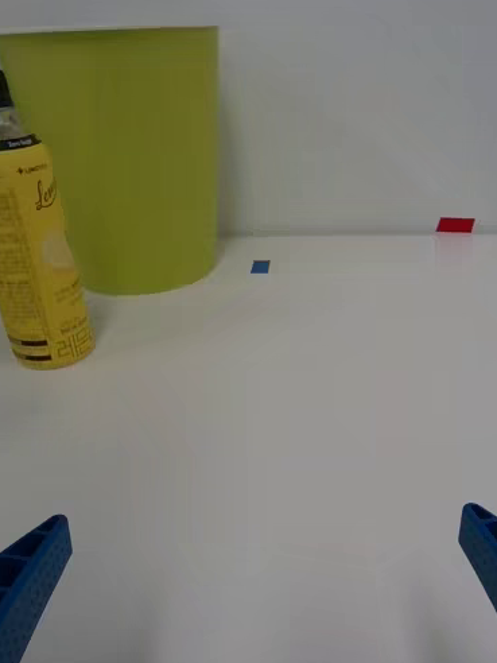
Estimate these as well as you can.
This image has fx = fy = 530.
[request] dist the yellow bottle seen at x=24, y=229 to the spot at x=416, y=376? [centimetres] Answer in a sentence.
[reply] A string stretched from the yellow bottle seen at x=24, y=229 to the spot at x=416, y=376 would measure 30.0 cm.
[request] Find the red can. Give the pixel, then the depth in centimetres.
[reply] I can't see the red can here.
